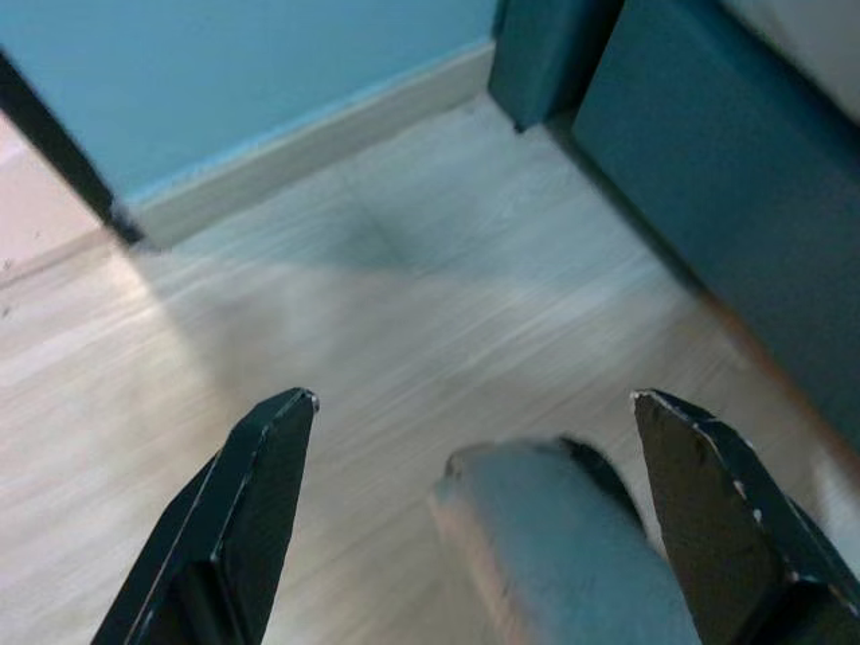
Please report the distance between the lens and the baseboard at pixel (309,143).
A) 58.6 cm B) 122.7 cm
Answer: A
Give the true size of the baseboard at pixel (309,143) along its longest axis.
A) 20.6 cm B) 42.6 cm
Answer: B
